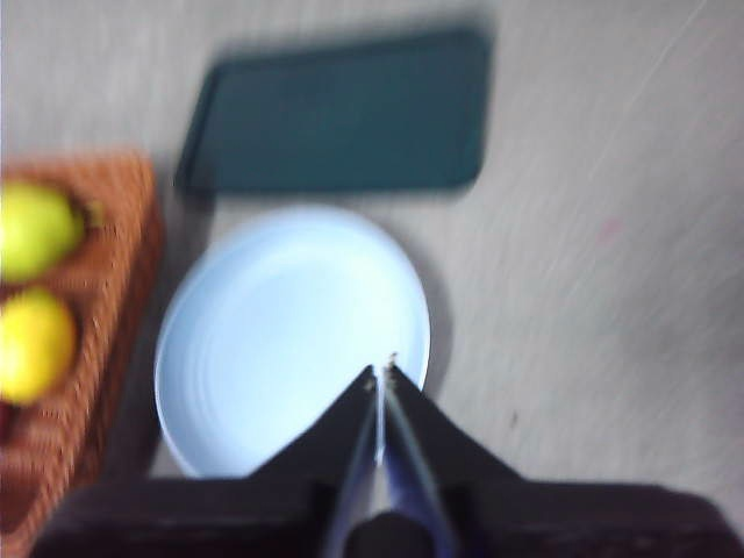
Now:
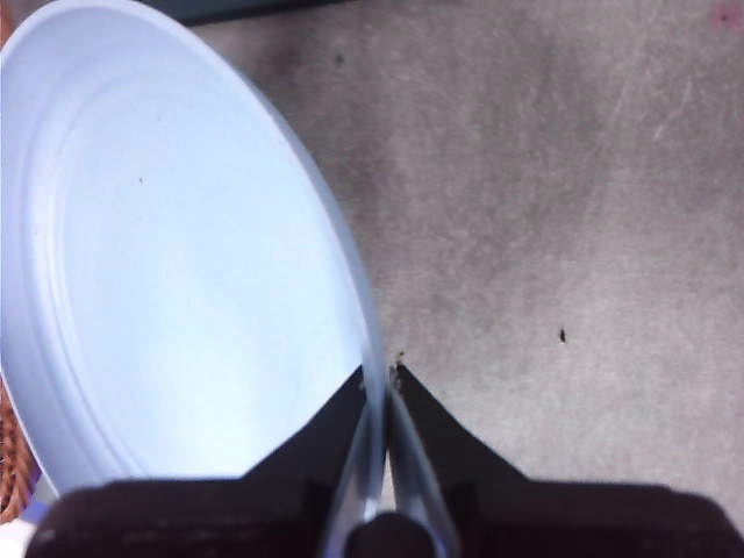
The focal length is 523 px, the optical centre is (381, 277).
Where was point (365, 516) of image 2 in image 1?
moved
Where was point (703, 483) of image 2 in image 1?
hidden
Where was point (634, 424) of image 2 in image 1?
hidden
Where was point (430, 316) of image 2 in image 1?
hidden
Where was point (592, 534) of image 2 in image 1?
on the gripper
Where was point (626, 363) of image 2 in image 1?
[556, 443]
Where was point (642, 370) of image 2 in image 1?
[567, 448]
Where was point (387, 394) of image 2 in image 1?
on the gripper
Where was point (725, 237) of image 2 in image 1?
[615, 358]
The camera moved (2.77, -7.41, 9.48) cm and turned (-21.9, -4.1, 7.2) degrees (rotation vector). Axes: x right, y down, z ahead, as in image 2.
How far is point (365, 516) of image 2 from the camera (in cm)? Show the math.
In image 1: it moved, so can't triangulate
Estimated depth: about 11.3 cm
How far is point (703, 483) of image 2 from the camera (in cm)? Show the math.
In image 1: hidden, so can't triangulate
Estimated depth: about 21.2 cm
